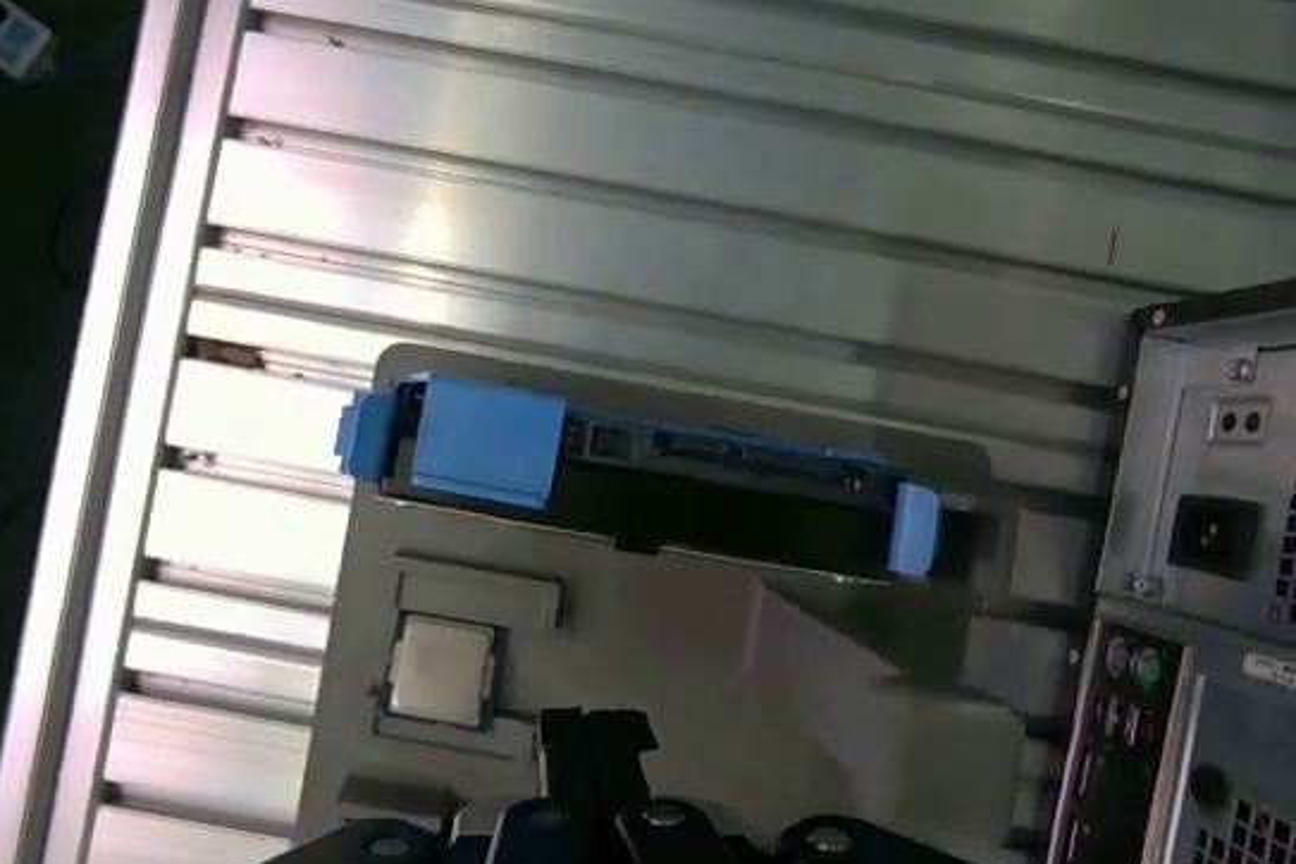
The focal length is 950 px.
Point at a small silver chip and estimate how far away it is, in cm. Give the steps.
Position in the image: (445, 659)
Edge pixels: (393, 662), (490, 678)
Apparent span = √((490 - 393)² + (678 - 662)²) = 98 px
Physical span ≈ 3.3 cm
Distance from the camera = focal length · physical span / apparent span = 950 · 3.3 / 98 = 32.0 cm
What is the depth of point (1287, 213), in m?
0.341
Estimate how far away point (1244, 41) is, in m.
0.343
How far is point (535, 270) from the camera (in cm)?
33.9
